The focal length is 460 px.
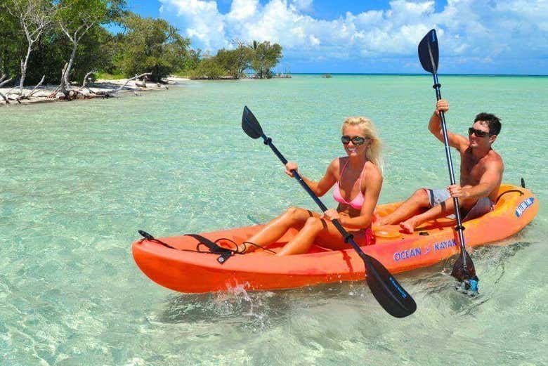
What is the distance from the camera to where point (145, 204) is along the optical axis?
6.52 metres

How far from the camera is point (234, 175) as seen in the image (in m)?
8.24

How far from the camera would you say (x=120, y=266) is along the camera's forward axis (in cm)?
457

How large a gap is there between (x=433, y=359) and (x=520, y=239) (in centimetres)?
271

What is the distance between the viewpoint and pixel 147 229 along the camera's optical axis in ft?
18.4

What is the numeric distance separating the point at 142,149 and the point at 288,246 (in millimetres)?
7495

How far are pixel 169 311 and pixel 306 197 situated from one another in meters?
3.76

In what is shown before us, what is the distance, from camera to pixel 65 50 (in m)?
27.5

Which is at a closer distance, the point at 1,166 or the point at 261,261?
the point at 261,261

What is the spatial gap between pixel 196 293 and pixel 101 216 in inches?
110

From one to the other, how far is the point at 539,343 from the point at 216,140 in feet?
31.3

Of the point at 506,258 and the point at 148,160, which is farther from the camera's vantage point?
the point at 148,160

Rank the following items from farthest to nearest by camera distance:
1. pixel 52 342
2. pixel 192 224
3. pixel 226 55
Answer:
1. pixel 226 55
2. pixel 192 224
3. pixel 52 342

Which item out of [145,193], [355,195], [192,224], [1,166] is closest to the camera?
[355,195]

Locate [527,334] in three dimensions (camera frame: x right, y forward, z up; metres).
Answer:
(1.88, 3.44, -1.13)

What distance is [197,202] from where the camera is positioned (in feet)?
21.8

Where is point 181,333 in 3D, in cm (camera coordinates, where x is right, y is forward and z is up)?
(-68, 340, -111)

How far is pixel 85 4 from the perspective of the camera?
23000 mm

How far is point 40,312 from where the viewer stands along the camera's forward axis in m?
3.69

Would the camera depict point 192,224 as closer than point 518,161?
Yes

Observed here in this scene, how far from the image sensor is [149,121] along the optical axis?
1546cm

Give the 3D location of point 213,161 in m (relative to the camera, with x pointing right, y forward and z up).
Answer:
(-1.24, 9.40, 0.44)

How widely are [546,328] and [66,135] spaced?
1156 cm
